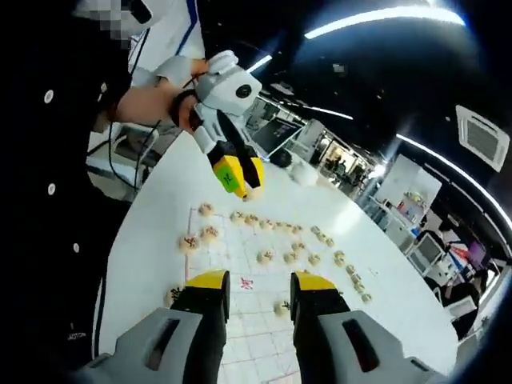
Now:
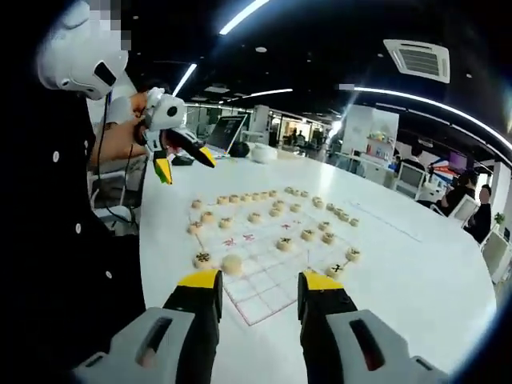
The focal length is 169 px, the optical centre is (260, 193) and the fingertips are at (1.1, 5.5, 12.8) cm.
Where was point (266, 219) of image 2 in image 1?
[276, 264]
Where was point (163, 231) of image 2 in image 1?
[152, 229]
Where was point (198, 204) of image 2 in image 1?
[207, 211]
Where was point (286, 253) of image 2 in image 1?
[280, 321]
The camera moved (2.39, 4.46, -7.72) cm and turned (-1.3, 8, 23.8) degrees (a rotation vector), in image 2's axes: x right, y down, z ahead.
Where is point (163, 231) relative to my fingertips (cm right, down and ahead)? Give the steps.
Same point in image 1: (152, 229)
Lens distortion: too large to triangulate
Estimated depth ≈ 25.5 cm
Right of the camera ≈ -16.9 cm
Down from the camera ≈ 6.7 cm
From the fingertips = (right, down, depth) - fingertips = (-16.9, 6.7, 25.5) - (1.1, 5.5, 12.8) = (-18.0, 1.2, 12.7) cm
Between the fingers? no
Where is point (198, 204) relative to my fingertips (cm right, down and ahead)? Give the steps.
Same point in image 1: (207, 211)
Lens distortion: small
Without the rotation = (207, 211) rotated by (1.3, -8, -23.8) degrees = (193, 234)
Parallax in y = 234 - 204 = 30 px
Pixels from centre = 234 - 193 = 41 px
Depth = (focal length × move down - pixels from centre × move ahead) / parallax = (169 × 4.46 - 41 × (-7.72)) / 30 = (753.74 - (-316.52)) / 30 = 1070.26 / 30 = 35.7 cm
Right of the camera ≈ -13.7 cm
Down from the camera ≈ 2.5 cm
From the fingertips = (right, down, depth) - fingertips = (-13.7, 2.5, 35.7) - (1.1, 5.5, 12.8) = (-14.8, -3.0, 22.9) cm
Between the fingers? no
